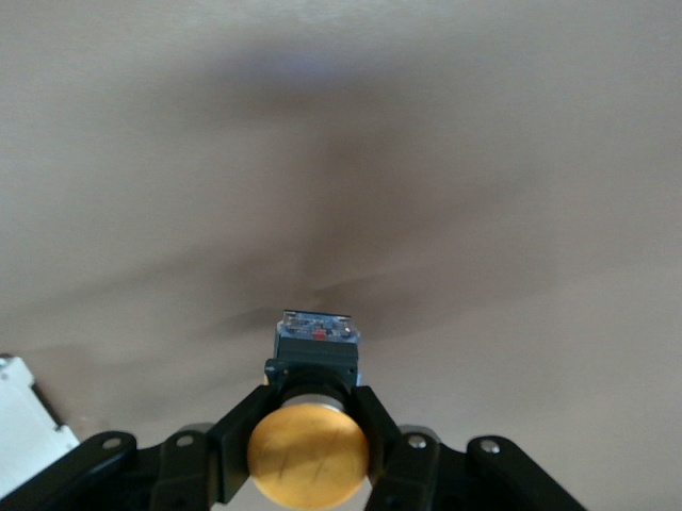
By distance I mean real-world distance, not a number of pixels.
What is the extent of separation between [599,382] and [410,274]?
0.137 m

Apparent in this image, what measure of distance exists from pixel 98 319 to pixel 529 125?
0.720 feet

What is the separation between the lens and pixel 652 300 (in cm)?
21.3

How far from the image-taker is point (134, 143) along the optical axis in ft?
0.550

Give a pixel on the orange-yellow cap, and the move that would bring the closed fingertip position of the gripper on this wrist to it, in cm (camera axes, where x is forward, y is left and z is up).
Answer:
[309, 452], offset (-4.2, -0.1, 0.2)

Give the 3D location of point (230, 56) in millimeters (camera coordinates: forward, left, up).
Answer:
(155, 43, 76)

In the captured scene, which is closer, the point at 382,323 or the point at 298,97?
the point at 298,97

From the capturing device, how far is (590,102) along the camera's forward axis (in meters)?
0.169

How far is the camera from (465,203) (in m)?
0.185

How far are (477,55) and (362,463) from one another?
0.500 ft

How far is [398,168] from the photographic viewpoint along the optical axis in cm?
17.7

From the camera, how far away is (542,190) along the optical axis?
0.605 feet

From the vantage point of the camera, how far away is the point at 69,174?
172 mm

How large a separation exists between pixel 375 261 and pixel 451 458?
0.103m

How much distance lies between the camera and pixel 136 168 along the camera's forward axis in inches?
6.76

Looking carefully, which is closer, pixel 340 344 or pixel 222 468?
pixel 222 468

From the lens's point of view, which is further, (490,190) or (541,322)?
(541,322)

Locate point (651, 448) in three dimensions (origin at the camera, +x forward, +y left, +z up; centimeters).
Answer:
(26.2, -19.8, -12.3)
